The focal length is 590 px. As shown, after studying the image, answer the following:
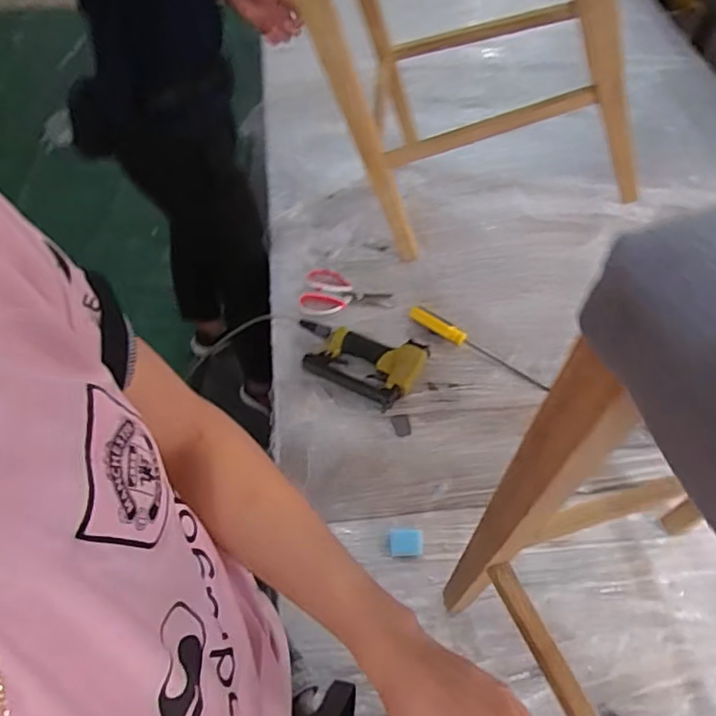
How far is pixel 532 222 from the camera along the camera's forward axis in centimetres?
123.1

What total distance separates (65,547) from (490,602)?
0.697 metres

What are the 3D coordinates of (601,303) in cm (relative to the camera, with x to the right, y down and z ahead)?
(12.4, -2.8, 29.9)

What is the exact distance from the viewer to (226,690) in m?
0.370

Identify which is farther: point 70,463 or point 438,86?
point 438,86

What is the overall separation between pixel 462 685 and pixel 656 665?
51.4 cm

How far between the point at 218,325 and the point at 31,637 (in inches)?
60.13

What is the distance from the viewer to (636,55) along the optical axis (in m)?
1.539

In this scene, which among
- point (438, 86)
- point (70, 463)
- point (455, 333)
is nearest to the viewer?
point (70, 463)

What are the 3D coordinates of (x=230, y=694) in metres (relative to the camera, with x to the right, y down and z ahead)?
(-0.081, 0.214, 0.372)

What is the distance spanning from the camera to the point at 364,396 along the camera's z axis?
1.009m

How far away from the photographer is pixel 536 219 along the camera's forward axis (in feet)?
4.038

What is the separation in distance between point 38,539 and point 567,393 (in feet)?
0.957

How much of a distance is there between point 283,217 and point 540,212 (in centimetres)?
54.8

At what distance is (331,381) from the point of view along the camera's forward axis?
3.376 feet

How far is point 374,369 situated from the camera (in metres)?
1.023

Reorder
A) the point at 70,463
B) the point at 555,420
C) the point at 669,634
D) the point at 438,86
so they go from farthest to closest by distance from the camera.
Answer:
1. the point at 438,86
2. the point at 669,634
3. the point at 555,420
4. the point at 70,463

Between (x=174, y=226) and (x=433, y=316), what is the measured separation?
25.27 inches

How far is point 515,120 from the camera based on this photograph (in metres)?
0.981

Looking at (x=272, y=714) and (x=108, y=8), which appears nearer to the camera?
(x=272, y=714)

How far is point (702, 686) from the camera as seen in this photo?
760 mm

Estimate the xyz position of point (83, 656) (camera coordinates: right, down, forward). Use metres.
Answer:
(-0.110, 0.120, 0.236)

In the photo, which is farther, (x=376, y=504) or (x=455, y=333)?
(x=455, y=333)
